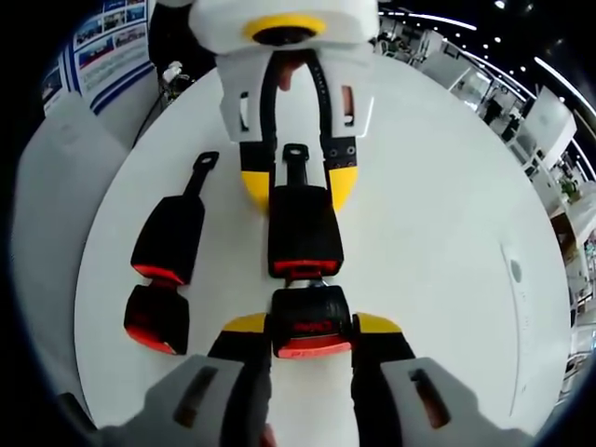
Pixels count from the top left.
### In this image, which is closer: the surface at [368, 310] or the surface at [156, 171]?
The surface at [368, 310].

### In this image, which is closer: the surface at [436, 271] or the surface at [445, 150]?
The surface at [436, 271].

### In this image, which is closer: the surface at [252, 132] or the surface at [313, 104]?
The surface at [252, 132].

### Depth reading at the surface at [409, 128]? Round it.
12 inches.

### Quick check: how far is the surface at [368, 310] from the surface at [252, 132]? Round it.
6 inches.

